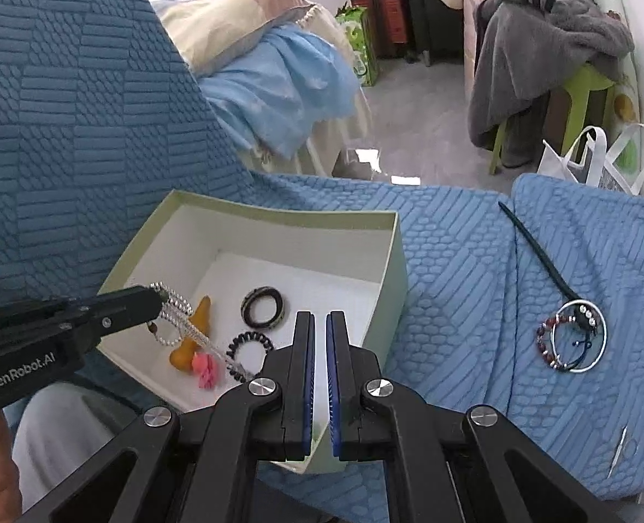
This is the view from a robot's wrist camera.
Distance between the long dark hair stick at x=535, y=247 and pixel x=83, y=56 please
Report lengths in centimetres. 49.1 cm
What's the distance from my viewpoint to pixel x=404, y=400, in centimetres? 7.5 cm
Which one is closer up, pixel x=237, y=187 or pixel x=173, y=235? pixel x=173, y=235
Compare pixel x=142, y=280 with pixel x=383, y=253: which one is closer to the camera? pixel x=383, y=253
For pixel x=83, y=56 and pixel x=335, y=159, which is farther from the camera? pixel x=335, y=159
